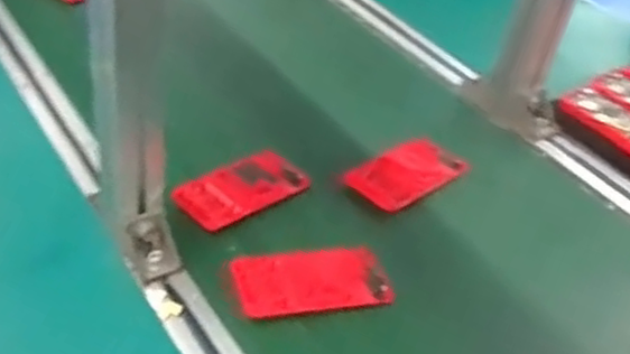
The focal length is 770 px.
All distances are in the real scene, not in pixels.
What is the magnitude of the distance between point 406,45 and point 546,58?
0.631 ft

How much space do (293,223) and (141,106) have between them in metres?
0.185

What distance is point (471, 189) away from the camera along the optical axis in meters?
0.738

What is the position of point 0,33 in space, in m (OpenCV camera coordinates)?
(-0.355, -0.162, 0.841)

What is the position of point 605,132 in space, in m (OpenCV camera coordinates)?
(0.292, -0.044, 0.810)

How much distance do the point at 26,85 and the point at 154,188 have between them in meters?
0.279

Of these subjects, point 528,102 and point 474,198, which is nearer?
point 474,198

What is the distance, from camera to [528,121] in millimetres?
828

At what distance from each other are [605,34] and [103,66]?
0.832m

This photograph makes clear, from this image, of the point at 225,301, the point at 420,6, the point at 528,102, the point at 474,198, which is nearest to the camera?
the point at 225,301

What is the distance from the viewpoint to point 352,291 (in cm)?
61.5

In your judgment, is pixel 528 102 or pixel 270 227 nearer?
pixel 270 227

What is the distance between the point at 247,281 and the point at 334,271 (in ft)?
0.237

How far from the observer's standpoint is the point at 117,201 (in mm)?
585

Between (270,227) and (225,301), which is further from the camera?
(270,227)

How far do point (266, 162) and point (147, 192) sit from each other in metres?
0.156

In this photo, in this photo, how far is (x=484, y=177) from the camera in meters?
0.756

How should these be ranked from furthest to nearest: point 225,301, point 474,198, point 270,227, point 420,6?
point 420,6
point 474,198
point 270,227
point 225,301

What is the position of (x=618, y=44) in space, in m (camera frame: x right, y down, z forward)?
(0.422, -0.185, 1.126)

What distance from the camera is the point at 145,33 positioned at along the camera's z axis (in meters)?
0.515

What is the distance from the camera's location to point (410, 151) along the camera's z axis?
768mm

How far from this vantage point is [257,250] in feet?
2.096

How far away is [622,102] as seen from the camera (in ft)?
2.734
